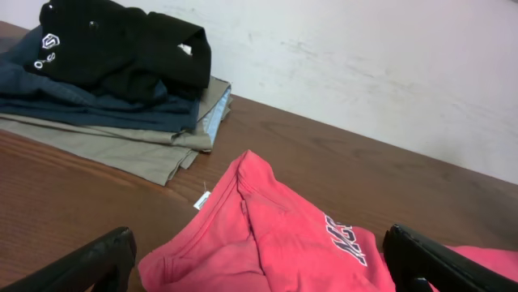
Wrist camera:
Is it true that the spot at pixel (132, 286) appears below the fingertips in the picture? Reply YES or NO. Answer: YES.
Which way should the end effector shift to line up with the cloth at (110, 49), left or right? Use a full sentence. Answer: The cloth at (110, 49) lies to the gripper's left.
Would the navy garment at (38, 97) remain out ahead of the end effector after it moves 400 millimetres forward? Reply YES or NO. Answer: NO
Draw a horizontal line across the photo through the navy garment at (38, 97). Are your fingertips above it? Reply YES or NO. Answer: NO.
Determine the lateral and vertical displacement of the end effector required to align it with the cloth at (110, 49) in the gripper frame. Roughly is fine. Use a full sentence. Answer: The alignment correction needed for the cloth at (110, 49) in the tool frame is 20 centimetres left and 3 centimetres up.
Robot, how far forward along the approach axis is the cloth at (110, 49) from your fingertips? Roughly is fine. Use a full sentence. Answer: The gripper's remaining advance to be level with the cloth at (110, 49) is 30 centimetres.
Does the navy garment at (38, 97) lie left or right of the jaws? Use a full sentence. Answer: Horizontally, the navy garment at (38, 97) is offset from the gripper to the left.
